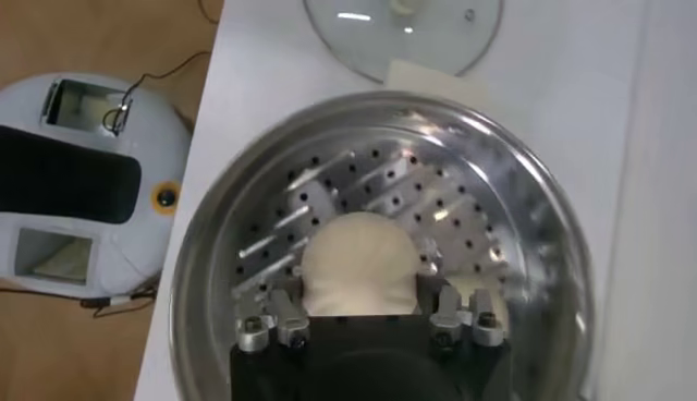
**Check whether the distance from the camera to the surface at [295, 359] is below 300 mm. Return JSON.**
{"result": true}

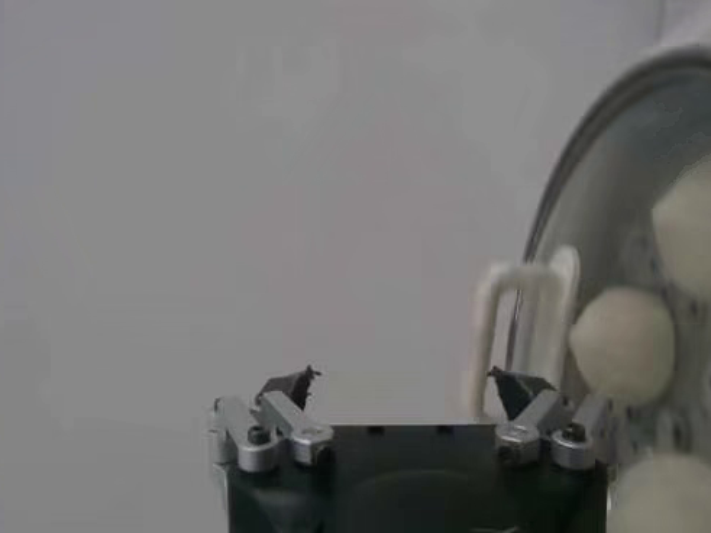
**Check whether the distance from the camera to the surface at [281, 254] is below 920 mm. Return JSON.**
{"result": true}

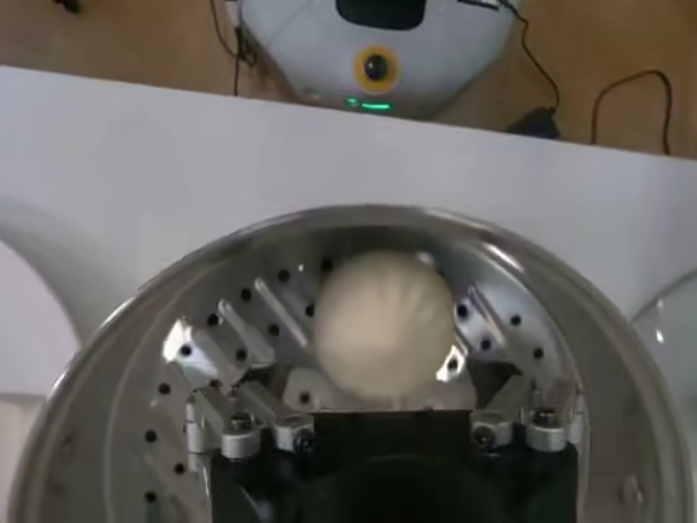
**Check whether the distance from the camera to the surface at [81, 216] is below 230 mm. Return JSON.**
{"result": false}

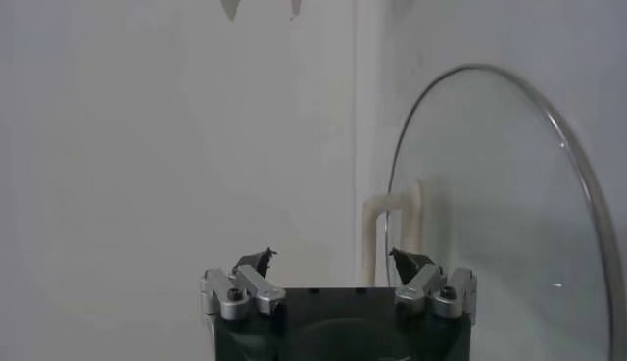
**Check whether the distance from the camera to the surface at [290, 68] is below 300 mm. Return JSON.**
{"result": false}

